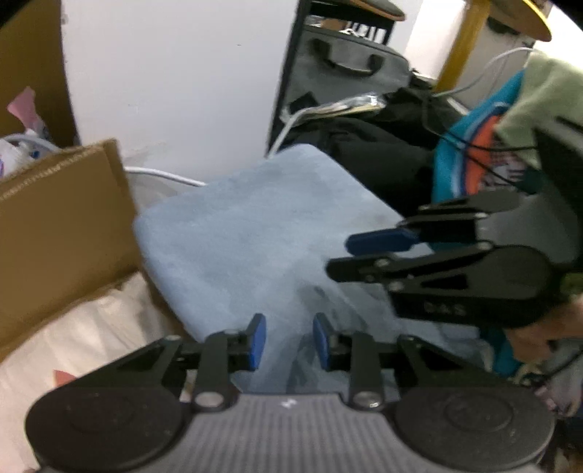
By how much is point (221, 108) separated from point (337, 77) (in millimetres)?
372

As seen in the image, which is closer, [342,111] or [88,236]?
[88,236]

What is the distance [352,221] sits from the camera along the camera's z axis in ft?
0.842

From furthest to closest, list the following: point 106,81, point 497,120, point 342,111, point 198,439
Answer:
point 342,111 → point 497,120 → point 106,81 → point 198,439

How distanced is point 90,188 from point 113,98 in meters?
0.086

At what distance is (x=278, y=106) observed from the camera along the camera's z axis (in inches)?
18.52

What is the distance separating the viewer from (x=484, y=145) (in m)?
0.220

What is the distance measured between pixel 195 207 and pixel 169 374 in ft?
0.554

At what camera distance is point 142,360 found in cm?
7.4

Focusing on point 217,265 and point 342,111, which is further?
point 342,111

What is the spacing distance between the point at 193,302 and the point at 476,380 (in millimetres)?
164

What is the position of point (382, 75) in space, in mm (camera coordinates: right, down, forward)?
(232, -426, 520)

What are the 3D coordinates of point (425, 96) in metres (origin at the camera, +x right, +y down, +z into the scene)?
(0.268, -0.297, 0.403)

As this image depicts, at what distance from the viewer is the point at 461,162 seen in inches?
9.97

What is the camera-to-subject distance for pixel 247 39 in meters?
0.215

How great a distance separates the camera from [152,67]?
17.7cm

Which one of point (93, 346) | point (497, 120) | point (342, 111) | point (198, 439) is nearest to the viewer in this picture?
point (198, 439)

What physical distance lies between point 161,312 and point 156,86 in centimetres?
25.0

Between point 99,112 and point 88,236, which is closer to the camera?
point 99,112

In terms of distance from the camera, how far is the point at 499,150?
0.681 ft

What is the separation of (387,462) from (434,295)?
3.31 inches

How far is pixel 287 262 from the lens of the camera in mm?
208

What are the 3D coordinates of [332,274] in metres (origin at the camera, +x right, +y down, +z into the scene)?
(0.031, 0.018, 0.181)
